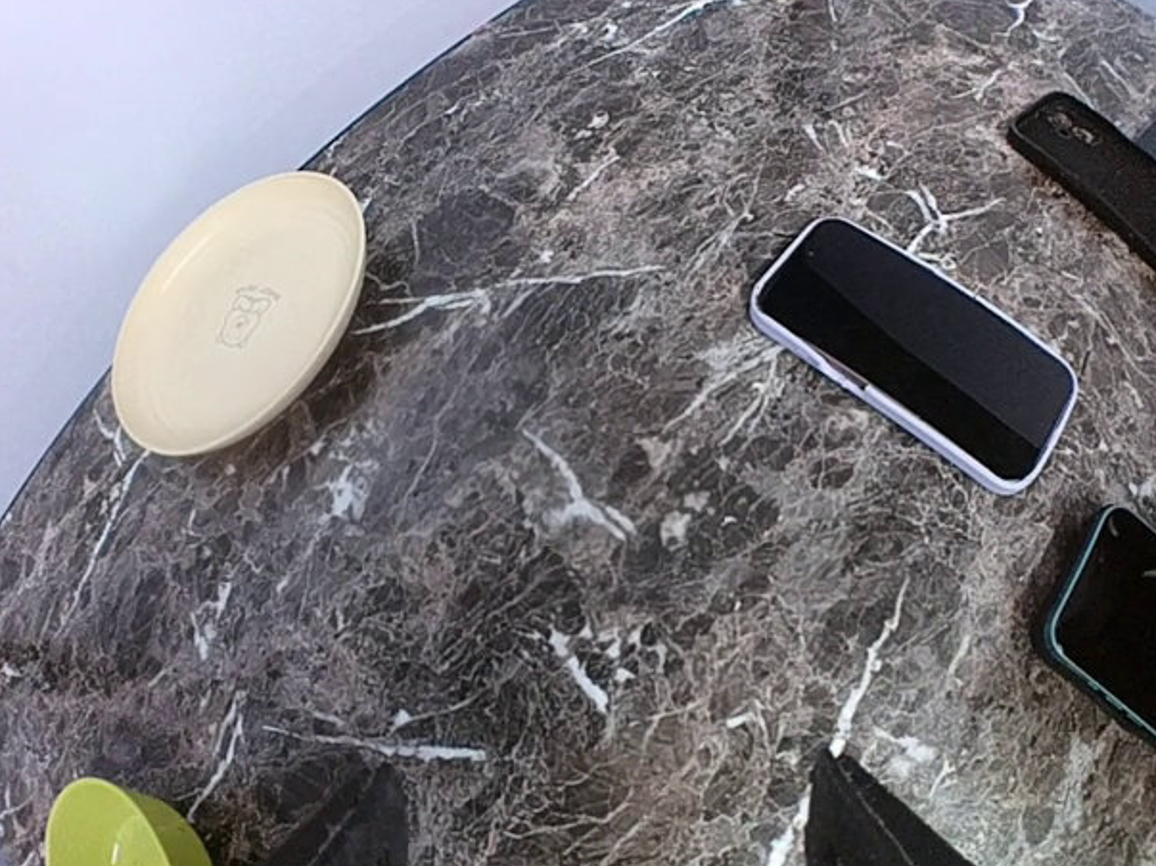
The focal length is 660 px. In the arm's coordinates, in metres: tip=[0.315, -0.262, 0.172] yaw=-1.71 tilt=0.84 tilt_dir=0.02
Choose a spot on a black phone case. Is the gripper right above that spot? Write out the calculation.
Black phone case: at (1061, 136)
Where the gripper would land: (680, 751)
Error right in the picture ≈ 0.260 m
Error up in the picture ≈ 0.302 m
Picture right, in the arm's axes = (cos(yaw), sin(yaw)) = (cos(-1.71), sin(-1.71)) = (-0.139, -0.990)
Picture up, in the arm's axes = (-sin(yaw), cos(yaw)) = (0.990, -0.139)
Move = error right * picture right + error up * picture up = 0.260 * (-0.139, -0.990) + 0.302 * (0.990, -0.139) = (0.263, -0.299) m
Goal = tip + move = (0.315, -0.262) + (0.263, -0.299) = (0.578, -0.561) m
Distance to move = sqrt(0.263^2 + (-0.299)^2) = 0.398 m
Lined up (within 0.02 m)? 0.398 >= 0.02, so no
